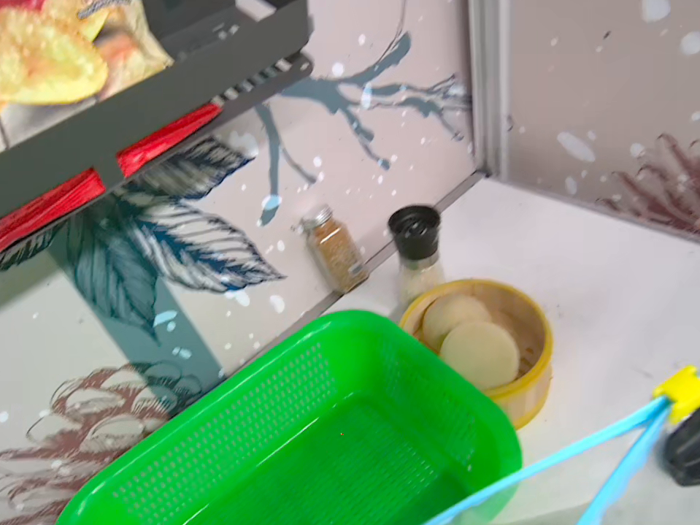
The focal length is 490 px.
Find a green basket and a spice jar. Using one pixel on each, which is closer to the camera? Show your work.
Green basket: at (347, 436), depth ≈ 54.6 cm
Spice jar: at (332, 244), depth ≈ 68.1 cm
Compare the depths: 54.6 < 68.1
Closer: green basket
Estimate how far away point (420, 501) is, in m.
0.48
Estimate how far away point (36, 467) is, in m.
0.56
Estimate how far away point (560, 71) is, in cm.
71.7
